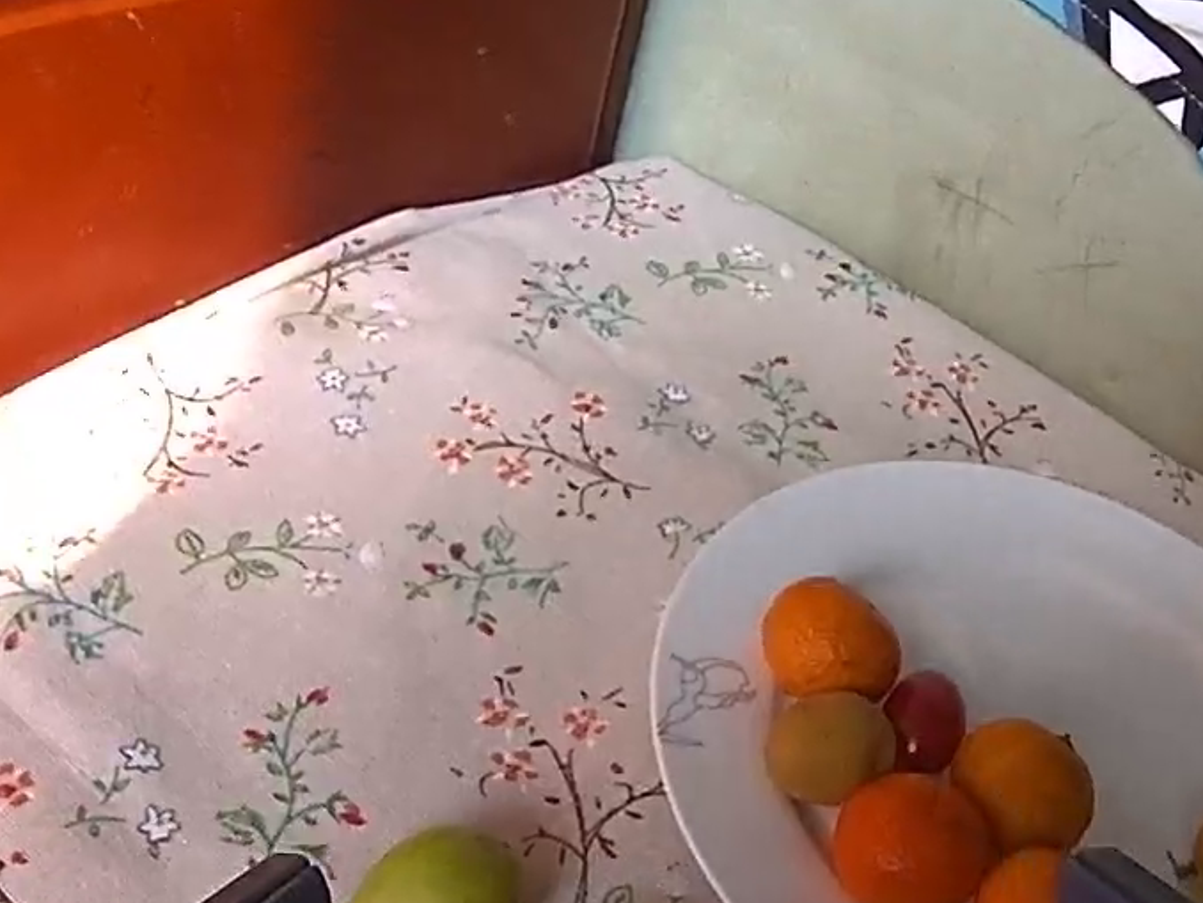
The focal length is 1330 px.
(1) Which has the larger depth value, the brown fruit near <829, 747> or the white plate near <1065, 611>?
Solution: white plate
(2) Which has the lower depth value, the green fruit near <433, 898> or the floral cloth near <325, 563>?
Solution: green fruit
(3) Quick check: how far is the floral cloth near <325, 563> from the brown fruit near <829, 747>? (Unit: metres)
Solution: 0.135
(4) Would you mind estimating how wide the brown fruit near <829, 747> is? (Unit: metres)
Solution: 0.028
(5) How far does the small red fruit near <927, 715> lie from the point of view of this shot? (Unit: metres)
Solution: 0.301
